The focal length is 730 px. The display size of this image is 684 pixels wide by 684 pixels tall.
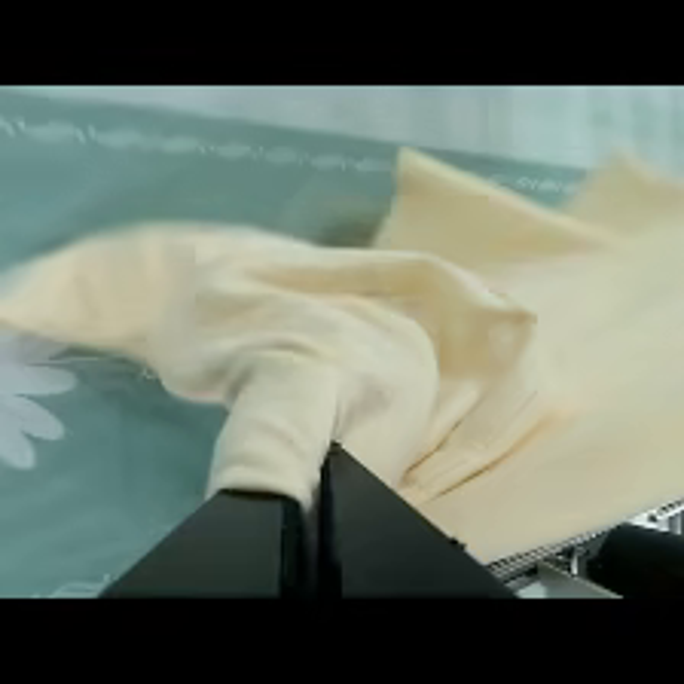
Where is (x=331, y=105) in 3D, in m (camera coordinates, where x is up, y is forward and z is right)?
(0.160, 0.471, 0.008)

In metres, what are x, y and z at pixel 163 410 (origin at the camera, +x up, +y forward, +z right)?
(-0.030, 0.382, -0.081)

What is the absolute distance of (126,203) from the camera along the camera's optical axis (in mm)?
379

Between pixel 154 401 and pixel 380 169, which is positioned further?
pixel 380 169

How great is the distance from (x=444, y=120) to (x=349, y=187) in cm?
11.4

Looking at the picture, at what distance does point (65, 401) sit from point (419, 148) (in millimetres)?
307

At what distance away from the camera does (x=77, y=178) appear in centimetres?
36.3

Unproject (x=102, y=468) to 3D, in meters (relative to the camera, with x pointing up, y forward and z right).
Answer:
(-0.056, 0.359, -0.106)

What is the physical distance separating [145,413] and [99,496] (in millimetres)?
46

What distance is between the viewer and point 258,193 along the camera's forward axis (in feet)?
1.416

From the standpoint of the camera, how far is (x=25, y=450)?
33.5cm

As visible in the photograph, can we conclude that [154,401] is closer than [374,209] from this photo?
Yes

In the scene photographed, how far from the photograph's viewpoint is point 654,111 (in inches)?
28.88

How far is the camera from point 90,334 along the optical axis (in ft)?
1.157

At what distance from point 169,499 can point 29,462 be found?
7.7 cm

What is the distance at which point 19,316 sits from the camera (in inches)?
13.27

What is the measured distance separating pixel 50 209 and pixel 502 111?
375 millimetres

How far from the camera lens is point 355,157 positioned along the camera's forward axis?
1.582 feet

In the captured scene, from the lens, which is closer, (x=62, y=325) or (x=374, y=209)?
(x=62, y=325)

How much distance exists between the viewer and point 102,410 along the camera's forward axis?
1.183ft

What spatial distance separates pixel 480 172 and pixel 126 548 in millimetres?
376
